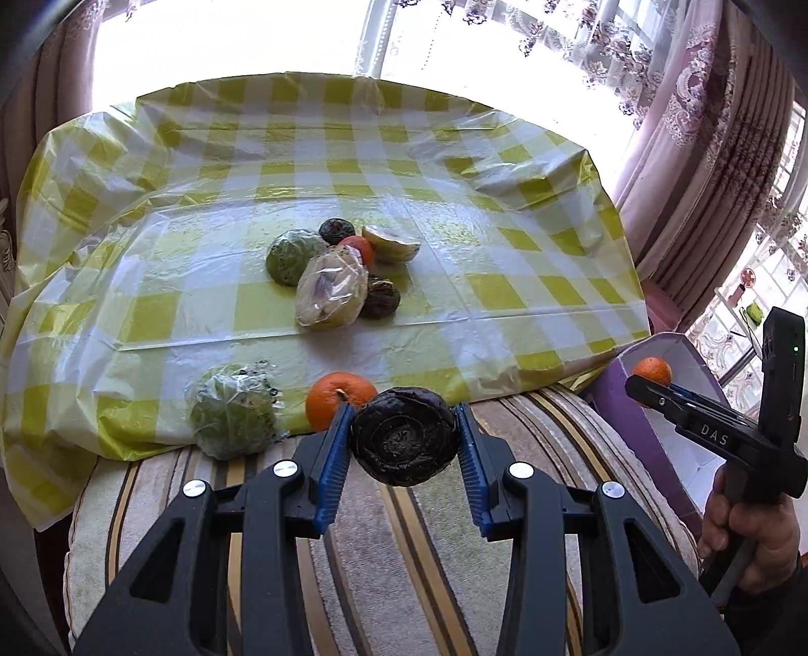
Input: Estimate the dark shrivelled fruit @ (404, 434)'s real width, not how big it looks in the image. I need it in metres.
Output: 0.037 metres or so.
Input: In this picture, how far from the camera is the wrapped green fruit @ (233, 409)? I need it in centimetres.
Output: Approximately 14.5 centimetres.
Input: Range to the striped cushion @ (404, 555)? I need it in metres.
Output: The depth is 0.119 metres.
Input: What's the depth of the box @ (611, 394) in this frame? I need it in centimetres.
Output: It's 28.7 centimetres away.
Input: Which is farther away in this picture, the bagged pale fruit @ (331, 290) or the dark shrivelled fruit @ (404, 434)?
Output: The bagged pale fruit.
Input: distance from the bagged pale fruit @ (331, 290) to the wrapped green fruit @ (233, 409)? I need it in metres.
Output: Just about 0.106 metres.
